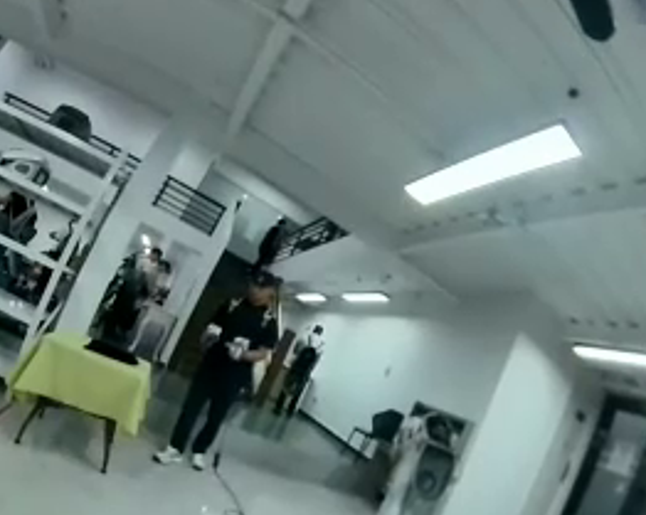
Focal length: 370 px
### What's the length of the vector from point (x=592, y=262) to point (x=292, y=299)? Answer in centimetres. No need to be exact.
Around 661 cm.

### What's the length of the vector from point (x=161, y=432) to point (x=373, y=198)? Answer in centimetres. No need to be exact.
Around 407 cm.

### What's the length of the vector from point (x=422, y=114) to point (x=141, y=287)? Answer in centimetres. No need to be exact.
Around 631 cm.

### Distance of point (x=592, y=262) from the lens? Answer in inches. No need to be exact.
Its depth is about 148 in.

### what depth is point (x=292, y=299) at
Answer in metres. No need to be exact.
It's about 9.04 m away.

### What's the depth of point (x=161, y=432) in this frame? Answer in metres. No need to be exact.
That's 3.99 m.

